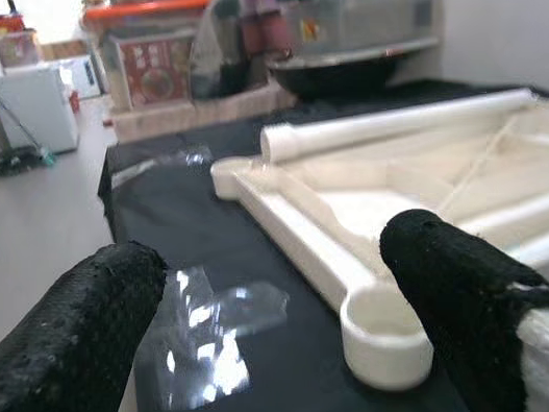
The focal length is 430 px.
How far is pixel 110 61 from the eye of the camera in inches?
44.31

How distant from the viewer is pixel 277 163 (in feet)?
1.70

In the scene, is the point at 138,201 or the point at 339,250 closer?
the point at 339,250

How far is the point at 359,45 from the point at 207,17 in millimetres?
452

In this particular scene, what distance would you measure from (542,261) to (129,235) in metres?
0.38

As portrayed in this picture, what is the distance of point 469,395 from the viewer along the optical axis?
3.04 inches

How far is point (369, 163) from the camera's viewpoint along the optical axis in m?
0.51

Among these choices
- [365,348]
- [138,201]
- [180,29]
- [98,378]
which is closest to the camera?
[98,378]

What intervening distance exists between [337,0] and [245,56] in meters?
0.43

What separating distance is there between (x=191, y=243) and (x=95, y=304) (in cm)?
36.3

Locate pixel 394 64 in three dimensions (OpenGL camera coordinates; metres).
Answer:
(0.277, 0.328, -0.988)

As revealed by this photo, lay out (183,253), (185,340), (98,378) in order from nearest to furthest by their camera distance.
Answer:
(98,378) → (185,340) → (183,253)

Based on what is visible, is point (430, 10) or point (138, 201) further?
point (430, 10)

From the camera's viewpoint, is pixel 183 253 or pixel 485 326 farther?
pixel 183 253

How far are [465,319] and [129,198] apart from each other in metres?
0.53

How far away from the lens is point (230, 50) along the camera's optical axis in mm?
1223

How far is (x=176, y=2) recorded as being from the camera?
1.11 metres

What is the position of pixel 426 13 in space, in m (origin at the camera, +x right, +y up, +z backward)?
(0.348, 0.442, -0.980)

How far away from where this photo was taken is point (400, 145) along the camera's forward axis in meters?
0.55

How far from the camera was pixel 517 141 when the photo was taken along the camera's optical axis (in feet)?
1.75

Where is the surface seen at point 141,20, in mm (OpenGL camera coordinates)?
(-352, 491, -1103)

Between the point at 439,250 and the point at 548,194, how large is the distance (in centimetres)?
38.5

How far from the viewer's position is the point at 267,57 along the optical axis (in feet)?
4.33
